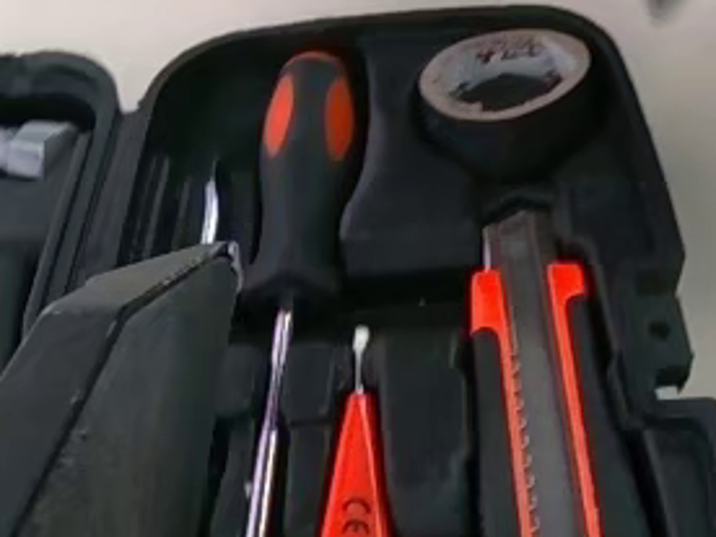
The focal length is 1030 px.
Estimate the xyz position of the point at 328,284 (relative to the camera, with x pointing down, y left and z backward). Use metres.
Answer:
(0.004, 0.007, -0.256)

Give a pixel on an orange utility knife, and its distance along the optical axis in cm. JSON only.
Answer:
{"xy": [540, 486], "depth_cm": 21.1}

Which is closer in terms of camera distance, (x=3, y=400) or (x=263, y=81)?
(x=3, y=400)

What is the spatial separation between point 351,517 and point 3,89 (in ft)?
0.61

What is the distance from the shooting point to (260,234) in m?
0.27

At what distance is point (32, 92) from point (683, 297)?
0.20 meters

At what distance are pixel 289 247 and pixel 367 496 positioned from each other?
0.07m

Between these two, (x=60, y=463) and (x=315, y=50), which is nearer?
(x=60, y=463)

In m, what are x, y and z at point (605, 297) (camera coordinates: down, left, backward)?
(0.007, -0.058, -0.236)

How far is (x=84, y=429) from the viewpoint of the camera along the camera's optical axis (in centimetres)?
7.1

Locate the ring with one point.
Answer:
(507, 79)

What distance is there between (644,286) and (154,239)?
12.6cm

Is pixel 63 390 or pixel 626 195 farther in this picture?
pixel 626 195

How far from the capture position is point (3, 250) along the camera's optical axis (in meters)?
0.28

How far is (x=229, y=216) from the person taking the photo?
0.28 m

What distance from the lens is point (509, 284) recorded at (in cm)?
24.7

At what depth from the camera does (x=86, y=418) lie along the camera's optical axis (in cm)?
7.1

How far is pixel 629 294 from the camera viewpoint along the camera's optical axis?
230 mm

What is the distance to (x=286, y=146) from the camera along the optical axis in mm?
282
